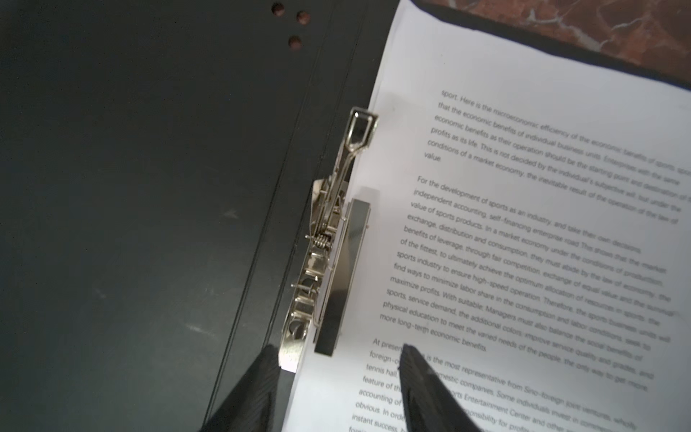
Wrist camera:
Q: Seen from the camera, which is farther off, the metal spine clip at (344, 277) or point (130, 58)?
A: point (130, 58)
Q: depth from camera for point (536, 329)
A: 13.0 centimeters
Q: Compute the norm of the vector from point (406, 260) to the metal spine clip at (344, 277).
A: 3.8 centimeters
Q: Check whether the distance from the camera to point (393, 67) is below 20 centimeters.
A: yep
